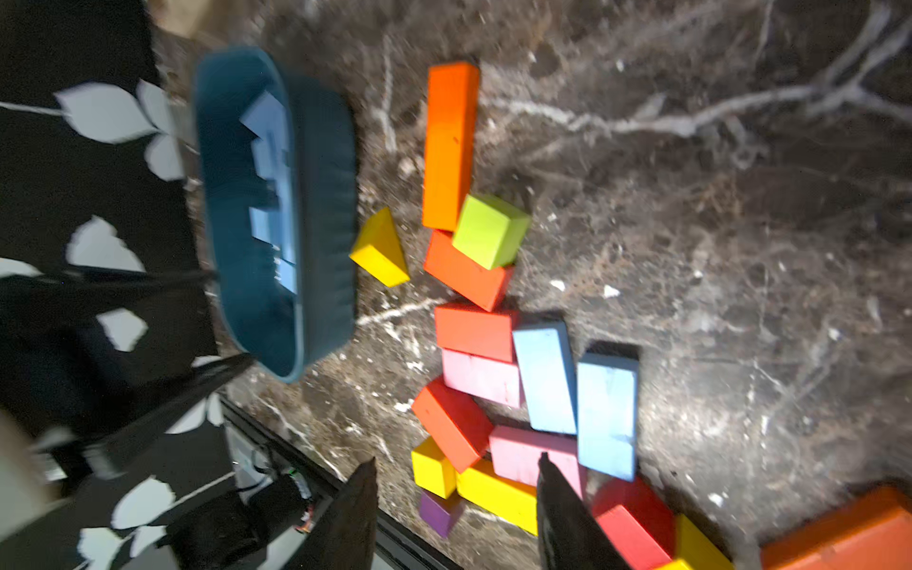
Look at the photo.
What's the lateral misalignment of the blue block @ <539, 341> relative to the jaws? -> I need to move sideways to line up with the blue block @ <539, 341>, and the move is 5.1 centimetres right.
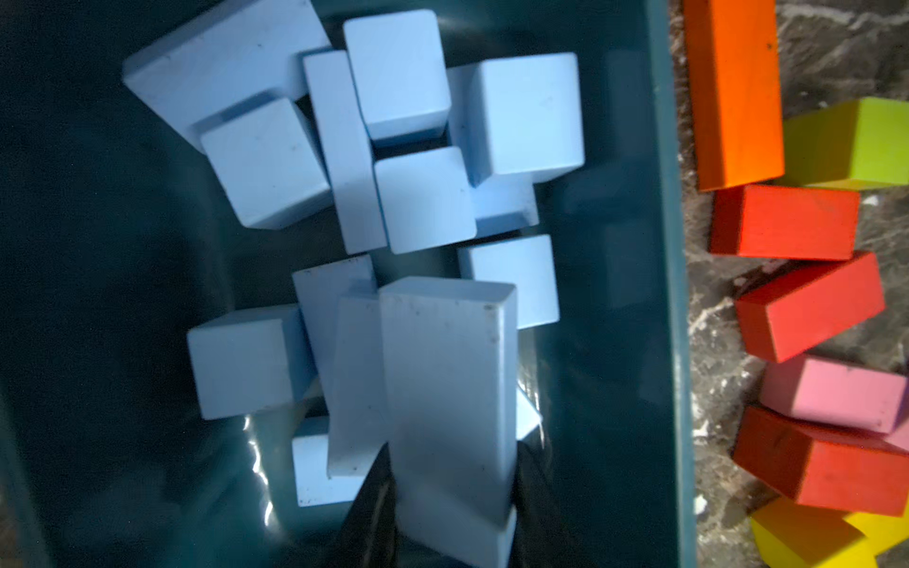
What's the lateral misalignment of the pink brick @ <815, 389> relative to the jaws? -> I need to move sideways to line up with the pink brick @ <815, 389>, and the move is 17.7 centimetres right.
